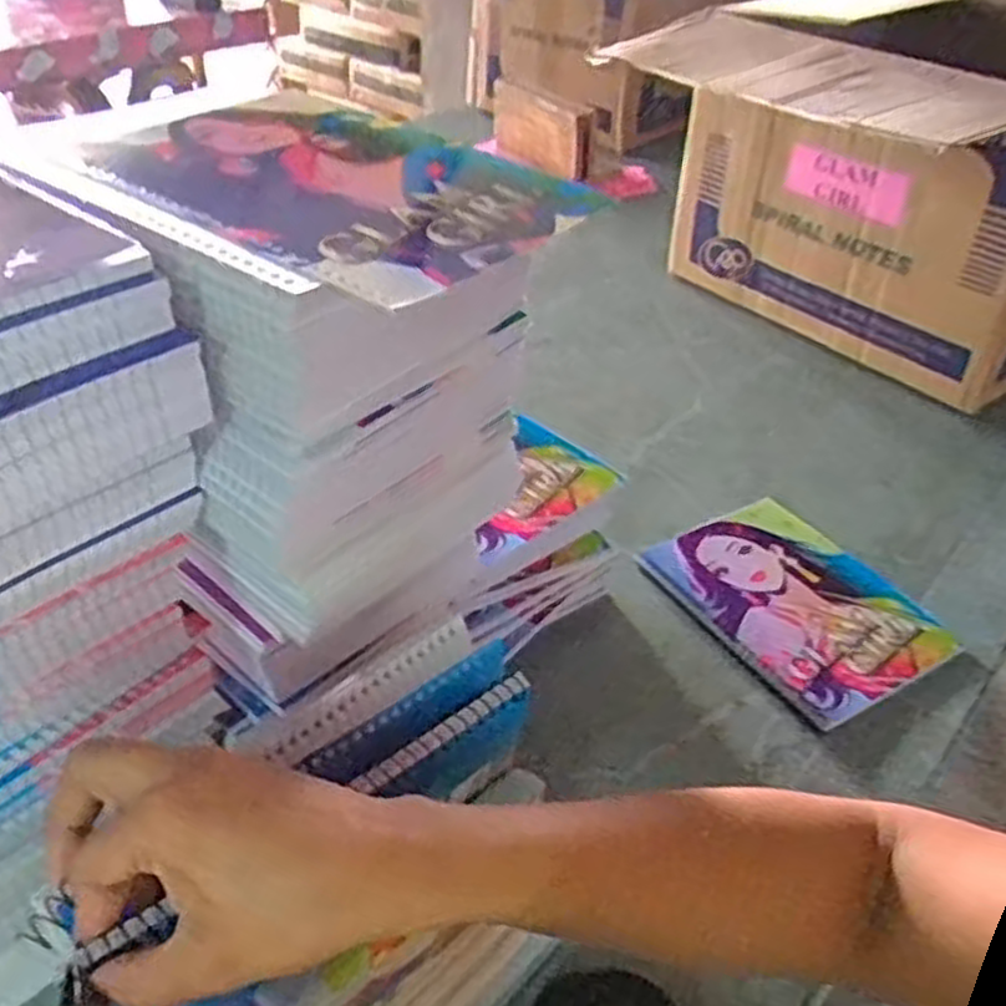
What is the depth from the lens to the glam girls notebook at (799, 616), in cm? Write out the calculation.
Edges: (638, 561), (959, 649)
Real size across the view ≈ 25.3 cm
Size in pixels = √((959 - 638)² + (649 - 561)²) = 333 px
Focal length ≈ 920 px
Depth = focal length · real size / size in pixels = 920 · 25.3 / 333 = 69.9 cm
